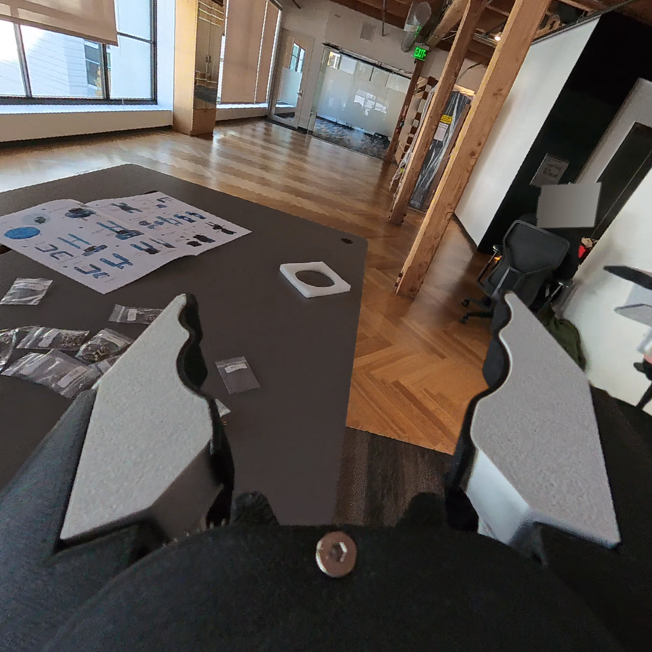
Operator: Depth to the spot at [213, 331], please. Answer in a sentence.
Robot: The spot at [213, 331] sits 54.7 cm from the camera.
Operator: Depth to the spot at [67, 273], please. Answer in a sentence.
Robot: The spot at [67, 273] sits 57.1 cm from the camera.
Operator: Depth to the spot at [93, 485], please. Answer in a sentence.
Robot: The spot at [93, 485] sits 6.7 cm from the camera.
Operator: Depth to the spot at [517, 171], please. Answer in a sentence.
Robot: The spot at [517, 171] sits 457.8 cm from the camera.
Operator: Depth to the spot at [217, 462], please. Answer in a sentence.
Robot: The spot at [217, 462] sits 7.4 cm from the camera.
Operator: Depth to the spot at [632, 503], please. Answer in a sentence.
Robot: The spot at [632, 503] sits 5.7 cm from the camera.
